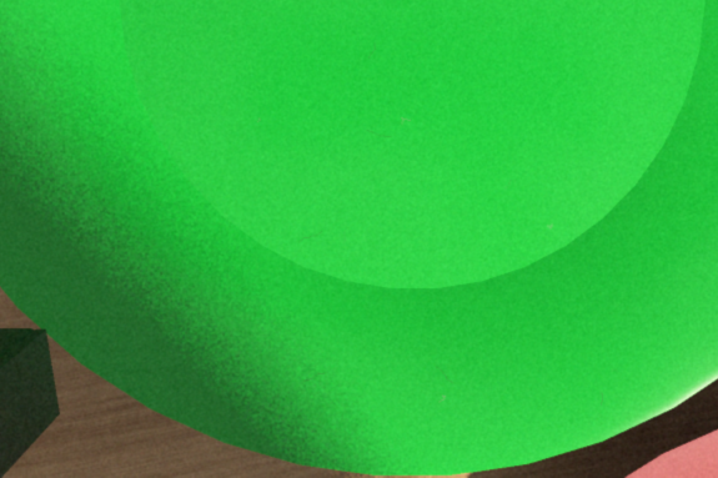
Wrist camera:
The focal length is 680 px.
* **the plate at (417, 135) separation from fingertips (inches):** 3.0
* **axial distance tip to the surface at (678, 411) (inches):** 3.2
* **alignment offset from the gripper axis to the surface at (678, 411) (inches; count right and down as positive):** [2.6, 2.4]
